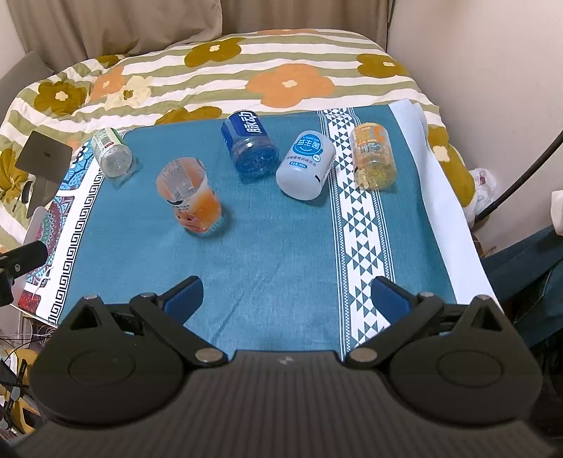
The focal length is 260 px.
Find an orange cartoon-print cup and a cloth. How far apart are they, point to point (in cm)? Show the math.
Orange cartoon-print cup: pixel (182, 180), depth ≈ 26.4 cm
Cloth: pixel (288, 271), depth ≈ 30.0 cm
Gap in the image plane ≈ 15.2 cm
Depth gap = 30.0 - 26.4 = 3.6 cm
Straight-line distance = sqrt(gap in the image plane^2 + depth gap^2) = sqrt(15.2^2 + 3.6^2) = 15.6 cm
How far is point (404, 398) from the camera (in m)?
0.04
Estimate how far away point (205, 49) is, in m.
0.98
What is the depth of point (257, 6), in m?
1.07
